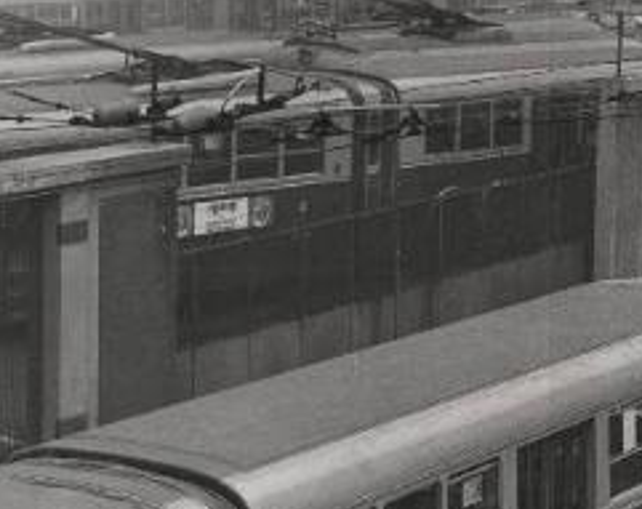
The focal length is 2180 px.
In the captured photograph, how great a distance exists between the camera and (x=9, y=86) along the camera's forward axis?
48.8 feet

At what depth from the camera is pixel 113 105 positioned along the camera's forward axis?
1415cm

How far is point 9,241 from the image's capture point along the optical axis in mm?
12913

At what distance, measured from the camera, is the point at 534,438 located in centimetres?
994

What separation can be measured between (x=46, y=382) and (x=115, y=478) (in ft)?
15.9

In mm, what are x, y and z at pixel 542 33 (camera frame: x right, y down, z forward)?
(1886, -1885, 18627)

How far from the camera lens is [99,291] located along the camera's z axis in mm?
13349

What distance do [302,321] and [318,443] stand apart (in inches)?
272

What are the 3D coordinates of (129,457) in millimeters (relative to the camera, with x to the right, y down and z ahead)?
(-753, 795, 8563)

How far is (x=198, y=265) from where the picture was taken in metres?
14.4

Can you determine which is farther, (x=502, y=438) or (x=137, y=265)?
(x=137, y=265)

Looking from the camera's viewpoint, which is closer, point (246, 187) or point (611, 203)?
point (246, 187)

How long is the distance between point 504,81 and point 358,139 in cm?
218

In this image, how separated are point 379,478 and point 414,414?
548mm

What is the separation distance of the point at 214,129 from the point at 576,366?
2989 millimetres

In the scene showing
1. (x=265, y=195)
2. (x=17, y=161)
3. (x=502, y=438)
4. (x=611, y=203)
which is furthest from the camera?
(x=611, y=203)

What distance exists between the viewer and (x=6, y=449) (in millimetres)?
12992

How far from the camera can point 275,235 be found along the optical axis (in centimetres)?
1546

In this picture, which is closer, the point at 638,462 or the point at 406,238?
the point at 638,462

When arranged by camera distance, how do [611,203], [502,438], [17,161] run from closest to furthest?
[502,438]
[17,161]
[611,203]

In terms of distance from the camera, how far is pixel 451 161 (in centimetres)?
1779

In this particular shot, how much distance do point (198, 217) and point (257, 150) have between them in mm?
1084

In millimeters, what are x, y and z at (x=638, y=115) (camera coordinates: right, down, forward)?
(2720, -1188, 18702)
